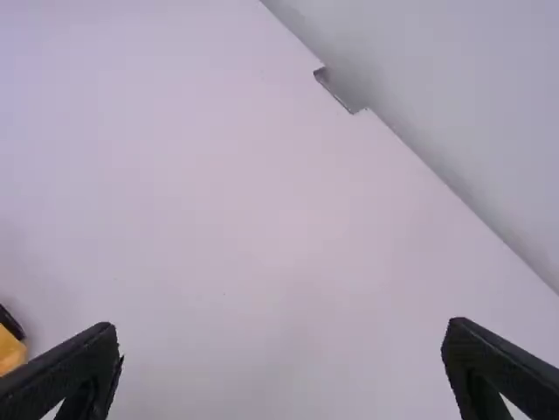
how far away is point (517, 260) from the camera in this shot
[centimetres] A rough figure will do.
35 centimetres from the camera.

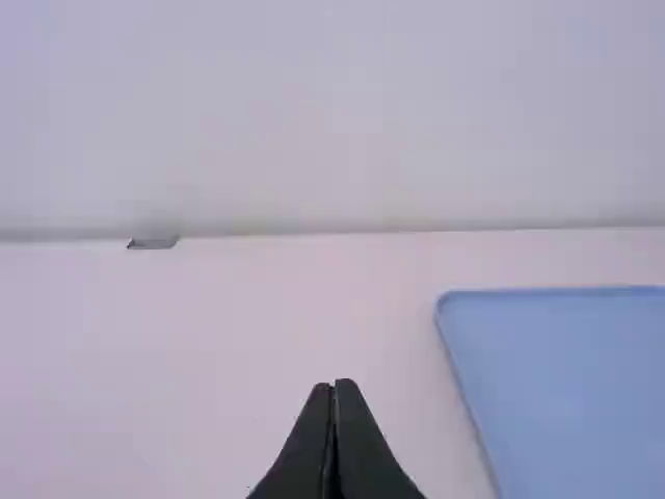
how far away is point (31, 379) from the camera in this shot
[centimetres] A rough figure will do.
35 centimetres from the camera.

